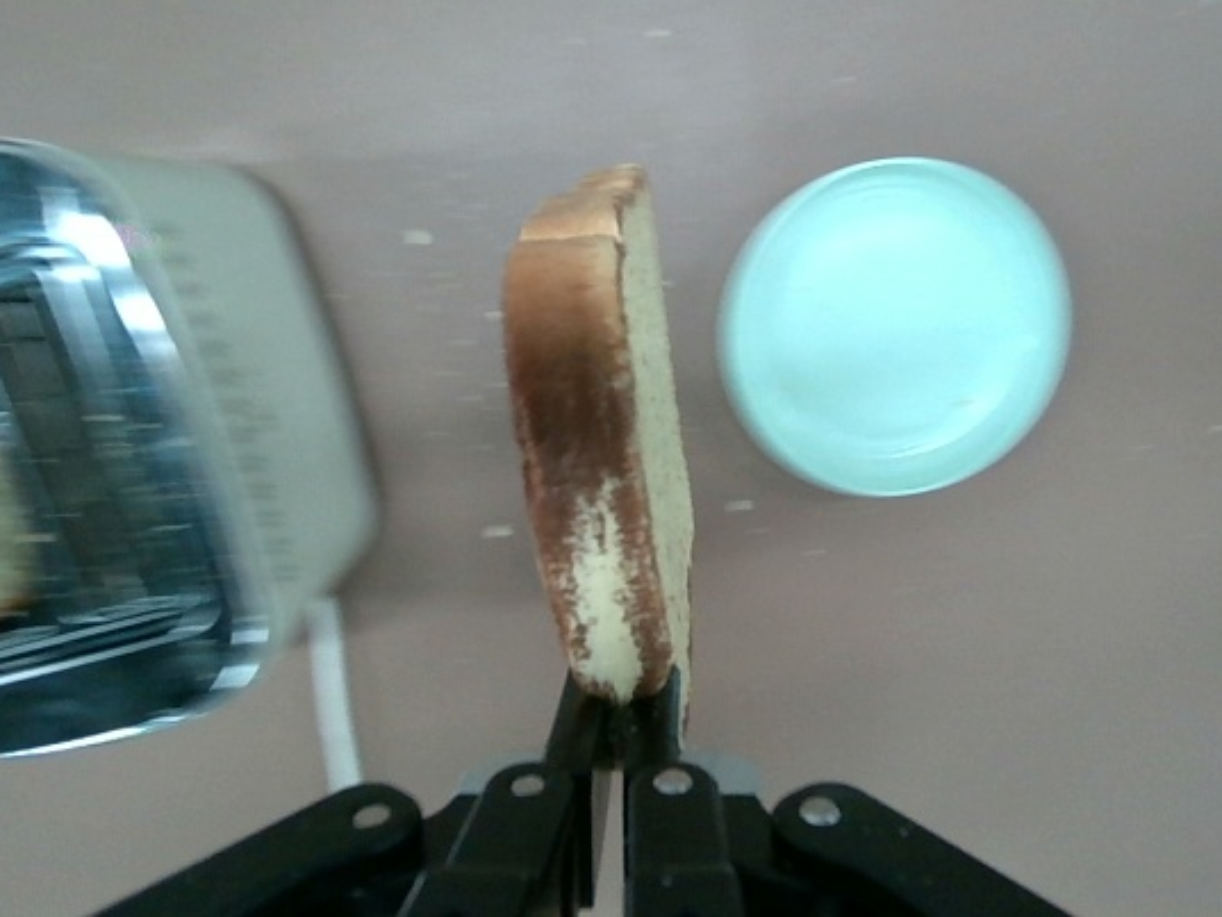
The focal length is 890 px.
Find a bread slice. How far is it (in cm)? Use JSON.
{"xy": [590, 376], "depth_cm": 13.2}
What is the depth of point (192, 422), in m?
0.355
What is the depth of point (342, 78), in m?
0.502
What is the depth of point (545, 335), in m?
0.132
